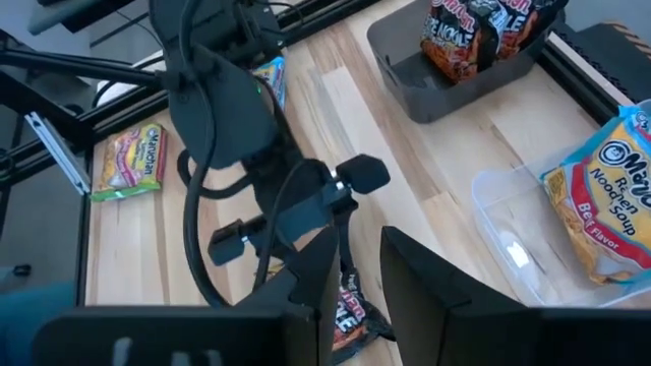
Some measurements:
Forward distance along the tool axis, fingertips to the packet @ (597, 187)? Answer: 16.9 centimeters along the approach axis.
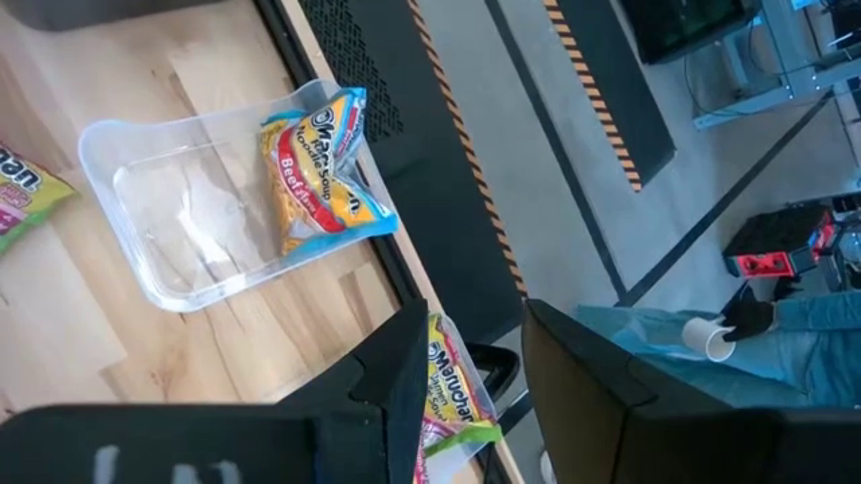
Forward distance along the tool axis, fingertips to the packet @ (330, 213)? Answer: 25.4 centimeters along the approach axis.
